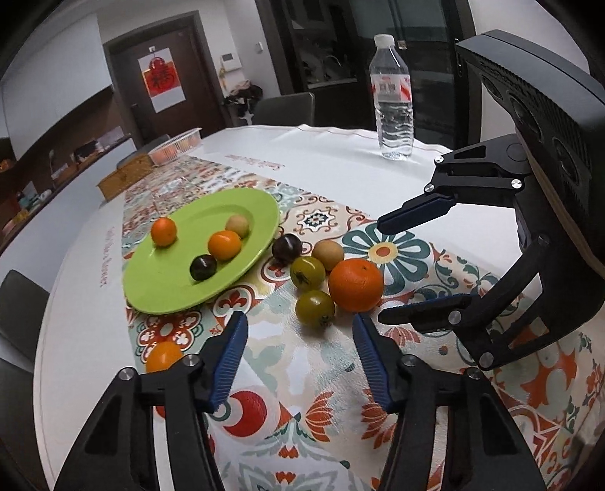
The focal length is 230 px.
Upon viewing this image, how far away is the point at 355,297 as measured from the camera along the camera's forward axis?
0.15 metres

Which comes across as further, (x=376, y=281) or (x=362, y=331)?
(x=376, y=281)

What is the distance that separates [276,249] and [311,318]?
8.3 cm

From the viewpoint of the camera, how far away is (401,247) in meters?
0.21

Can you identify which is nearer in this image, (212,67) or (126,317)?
(126,317)

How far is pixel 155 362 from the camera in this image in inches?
5.48

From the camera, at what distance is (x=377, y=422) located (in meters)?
0.11

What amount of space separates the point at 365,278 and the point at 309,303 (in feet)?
0.14

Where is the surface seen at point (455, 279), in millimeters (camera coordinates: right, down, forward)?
(134, 20, 168)

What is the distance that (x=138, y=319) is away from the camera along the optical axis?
0.688ft

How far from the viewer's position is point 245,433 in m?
0.12

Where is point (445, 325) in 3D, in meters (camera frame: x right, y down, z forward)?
(0.074, 0.035, 0.098)

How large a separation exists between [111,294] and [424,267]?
0.40m

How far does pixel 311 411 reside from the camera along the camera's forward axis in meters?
0.12

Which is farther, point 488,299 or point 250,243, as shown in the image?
point 250,243

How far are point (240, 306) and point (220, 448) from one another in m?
0.12

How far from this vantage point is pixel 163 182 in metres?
0.59
